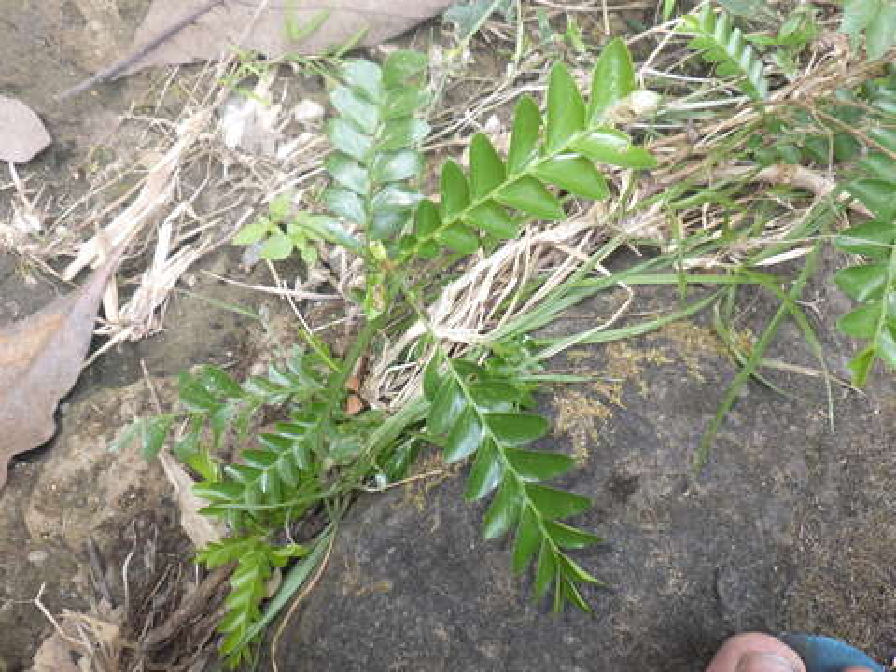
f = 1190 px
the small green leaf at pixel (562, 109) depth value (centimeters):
36.7
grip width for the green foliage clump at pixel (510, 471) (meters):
0.034
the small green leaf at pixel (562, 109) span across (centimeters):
1.1
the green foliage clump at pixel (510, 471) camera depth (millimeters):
395
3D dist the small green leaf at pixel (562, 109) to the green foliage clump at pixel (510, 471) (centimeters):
11.9
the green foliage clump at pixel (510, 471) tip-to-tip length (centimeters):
9.4
